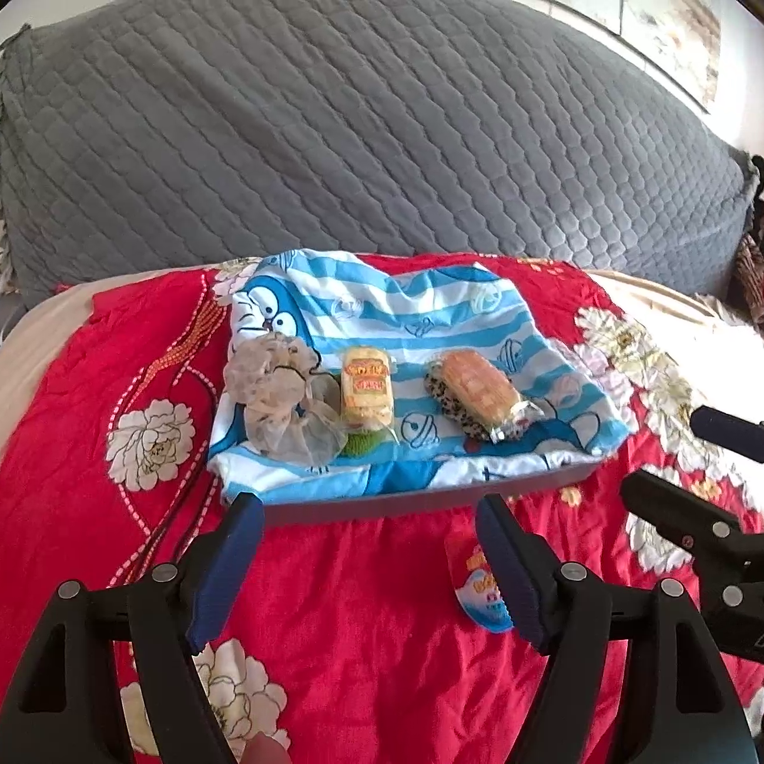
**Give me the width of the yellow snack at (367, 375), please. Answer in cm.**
3.8 centimeters.

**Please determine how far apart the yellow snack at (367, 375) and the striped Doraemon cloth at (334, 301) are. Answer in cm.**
10.9 centimeters.

